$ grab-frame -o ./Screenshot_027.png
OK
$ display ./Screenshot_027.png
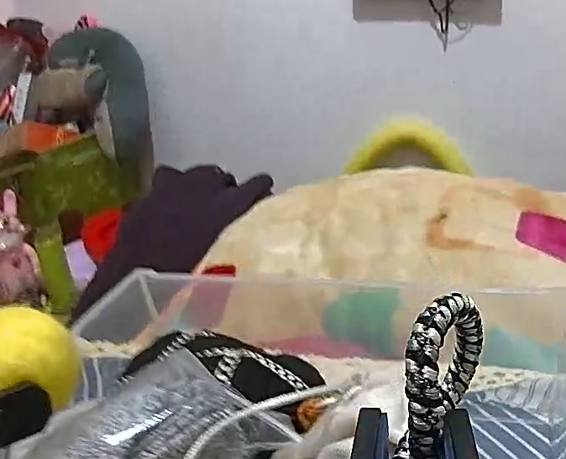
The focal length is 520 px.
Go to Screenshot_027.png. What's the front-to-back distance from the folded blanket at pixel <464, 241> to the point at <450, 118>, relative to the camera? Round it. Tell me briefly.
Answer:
78 cm.
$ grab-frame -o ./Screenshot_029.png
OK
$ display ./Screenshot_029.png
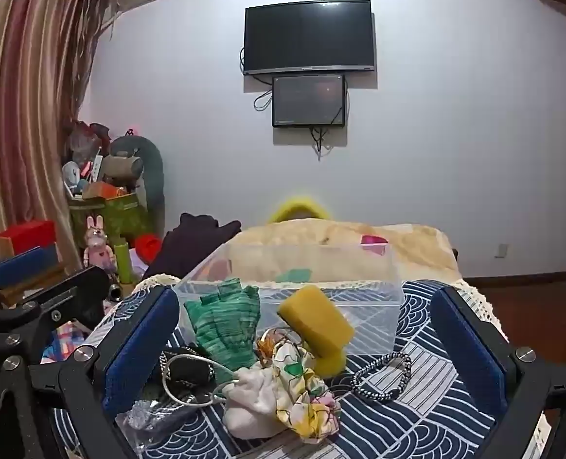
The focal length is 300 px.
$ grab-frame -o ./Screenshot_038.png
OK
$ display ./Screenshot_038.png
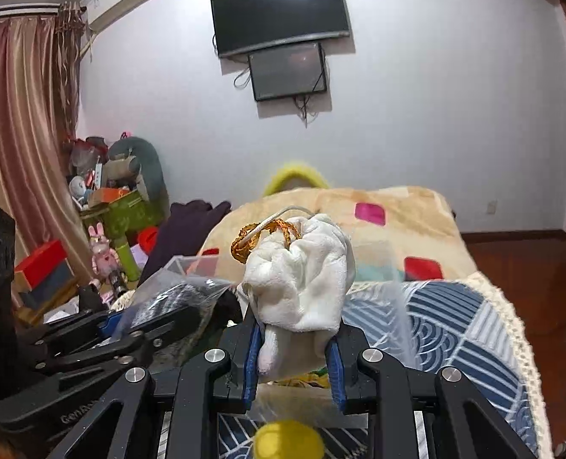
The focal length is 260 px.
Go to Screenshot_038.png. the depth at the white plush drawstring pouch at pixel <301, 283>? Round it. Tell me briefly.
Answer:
About 9 cm from the camera.
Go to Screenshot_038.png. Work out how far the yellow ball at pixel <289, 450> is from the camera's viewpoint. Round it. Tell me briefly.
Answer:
It's 12 cm away.
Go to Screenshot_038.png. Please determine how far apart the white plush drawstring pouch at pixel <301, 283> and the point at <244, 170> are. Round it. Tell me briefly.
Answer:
Roughly 154 cm.
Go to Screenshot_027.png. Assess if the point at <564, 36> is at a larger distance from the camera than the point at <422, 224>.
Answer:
yep
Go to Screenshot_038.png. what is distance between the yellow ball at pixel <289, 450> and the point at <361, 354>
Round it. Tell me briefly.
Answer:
Around 11 cm, point to point.
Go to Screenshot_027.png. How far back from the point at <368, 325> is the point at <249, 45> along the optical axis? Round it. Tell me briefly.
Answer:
By about 130 cm.
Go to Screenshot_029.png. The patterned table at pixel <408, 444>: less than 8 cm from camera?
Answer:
nope
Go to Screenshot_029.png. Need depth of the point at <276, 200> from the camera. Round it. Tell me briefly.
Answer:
That's 174 cm.
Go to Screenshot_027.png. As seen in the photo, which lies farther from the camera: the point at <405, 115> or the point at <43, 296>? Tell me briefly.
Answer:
The point at <405, 115>, by depth.
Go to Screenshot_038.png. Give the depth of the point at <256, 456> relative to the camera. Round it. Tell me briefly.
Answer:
I'd say 12 cm.
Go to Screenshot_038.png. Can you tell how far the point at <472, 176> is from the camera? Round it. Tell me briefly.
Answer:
Estimated at 127 cm.
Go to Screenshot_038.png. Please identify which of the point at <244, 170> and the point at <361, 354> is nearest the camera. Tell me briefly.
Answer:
It looks like the point at <361, 354> is nearer.
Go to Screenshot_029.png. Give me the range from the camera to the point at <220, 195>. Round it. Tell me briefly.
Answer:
Estimated at 180 cm.
